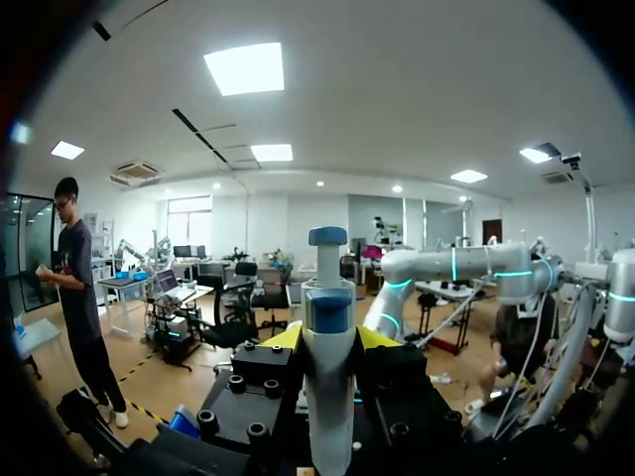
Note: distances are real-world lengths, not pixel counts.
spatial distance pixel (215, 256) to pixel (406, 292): 538 centimetres
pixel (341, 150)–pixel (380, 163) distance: 86 centimetres
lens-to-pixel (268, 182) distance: 431 centimetres
